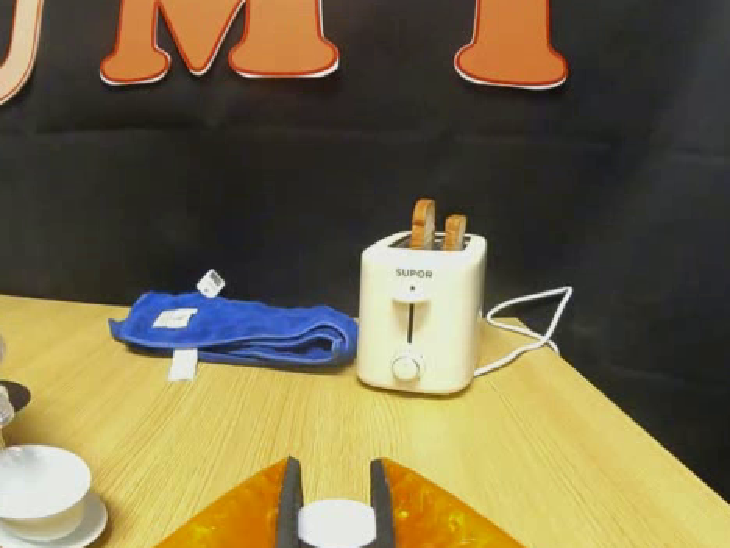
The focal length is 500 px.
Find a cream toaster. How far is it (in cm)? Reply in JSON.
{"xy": [421, 313], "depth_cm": 47.4}
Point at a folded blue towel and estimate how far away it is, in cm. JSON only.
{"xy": [237, 328], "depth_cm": 63.0}
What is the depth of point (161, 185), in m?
0.726
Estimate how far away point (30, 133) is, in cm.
72.2
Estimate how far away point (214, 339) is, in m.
0.605
